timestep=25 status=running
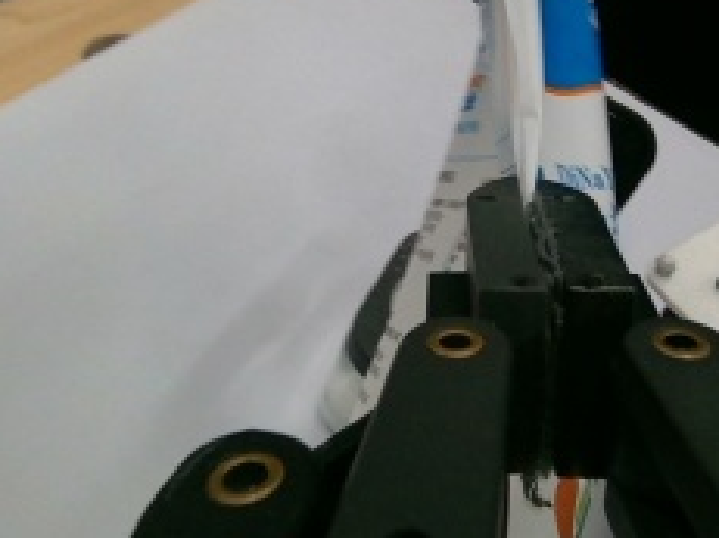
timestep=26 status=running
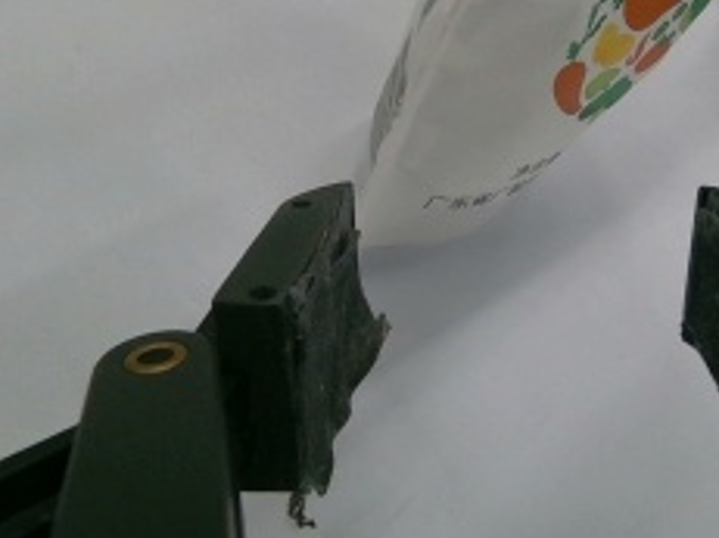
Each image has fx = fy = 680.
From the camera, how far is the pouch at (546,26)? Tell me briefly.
Estimated at 107mm.
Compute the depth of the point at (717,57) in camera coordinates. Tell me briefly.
Estimated at 232mm.
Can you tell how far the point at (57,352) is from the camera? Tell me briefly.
Depth: 144mm.
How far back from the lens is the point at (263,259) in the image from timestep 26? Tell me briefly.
Depth: 85mm.
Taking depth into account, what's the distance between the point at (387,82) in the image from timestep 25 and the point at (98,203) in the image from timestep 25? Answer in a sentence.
It comes to 208mm.
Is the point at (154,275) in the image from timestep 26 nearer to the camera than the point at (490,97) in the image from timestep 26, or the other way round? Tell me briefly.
the point at (490,97) in the image from timestep 26
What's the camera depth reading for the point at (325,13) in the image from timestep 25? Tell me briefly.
497mm.
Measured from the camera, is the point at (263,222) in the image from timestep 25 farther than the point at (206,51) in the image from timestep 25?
no
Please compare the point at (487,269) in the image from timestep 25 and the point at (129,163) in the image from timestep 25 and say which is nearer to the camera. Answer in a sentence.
The point at (487,269) in the image from timestep 25 is nearer the lens.
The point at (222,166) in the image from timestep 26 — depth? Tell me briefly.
Maybe 172mm.
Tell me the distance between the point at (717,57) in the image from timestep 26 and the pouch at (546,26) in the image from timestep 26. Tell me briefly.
Best guess: 167mm.
